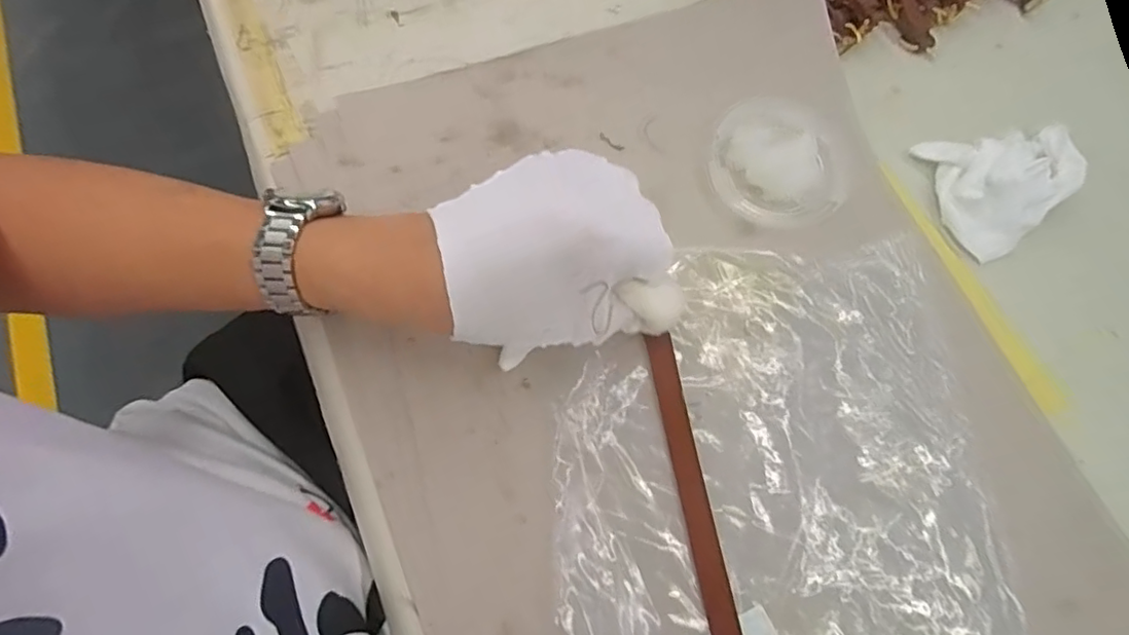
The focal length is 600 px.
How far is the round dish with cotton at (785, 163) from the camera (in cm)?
43.2
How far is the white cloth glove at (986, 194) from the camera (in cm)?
42.4
